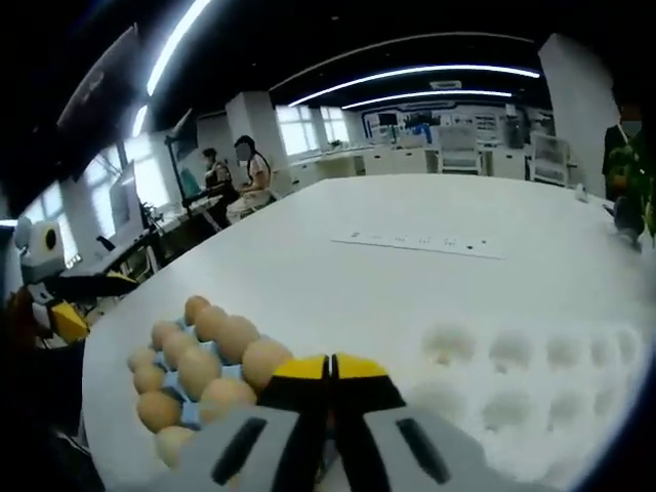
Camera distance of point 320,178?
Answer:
roughly 3041 mm
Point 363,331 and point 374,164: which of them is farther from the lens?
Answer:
point 374,164
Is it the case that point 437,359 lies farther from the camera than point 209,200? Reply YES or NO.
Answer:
NO
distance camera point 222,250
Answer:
roughly 479 mm
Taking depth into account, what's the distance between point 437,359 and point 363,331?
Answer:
roughly 75 mm
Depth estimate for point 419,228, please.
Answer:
roughly 364 mm
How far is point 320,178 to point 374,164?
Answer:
roughly 944 mm
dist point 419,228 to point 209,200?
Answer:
roughly 1989 mm
